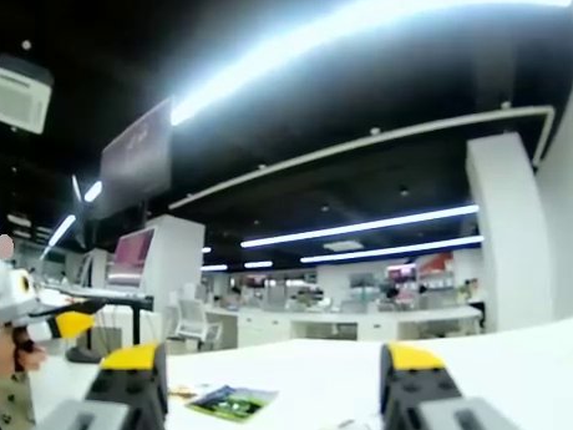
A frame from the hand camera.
Operator: Relative to the camera, is the spot at [216, 166] farther off than the spot at [162, 294]? Yes or no?
Robot: No
Operator: how far apart the spot at [244, 191] and the spot at [152, 206]
[metres] Tell me briefly.
Robot: 2.05 meters or so.
Operator: What's the 3D distance the spot at [422, 110] to the spot at [162, 294], in metres? Answer in a sentence.
Robot: The distance is about 4.93 meters.
